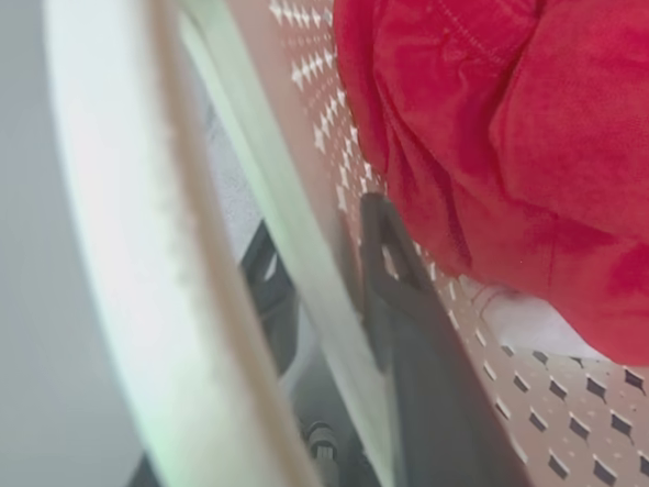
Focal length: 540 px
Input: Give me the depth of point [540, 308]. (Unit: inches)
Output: 7.9 inches.
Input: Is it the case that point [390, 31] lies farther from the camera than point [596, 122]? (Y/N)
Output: Y
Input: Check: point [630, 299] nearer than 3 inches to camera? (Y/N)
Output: N
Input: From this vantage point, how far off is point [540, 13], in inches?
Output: Around 6.5 inches.
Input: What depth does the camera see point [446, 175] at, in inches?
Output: Somewhere near 7.3 inches.
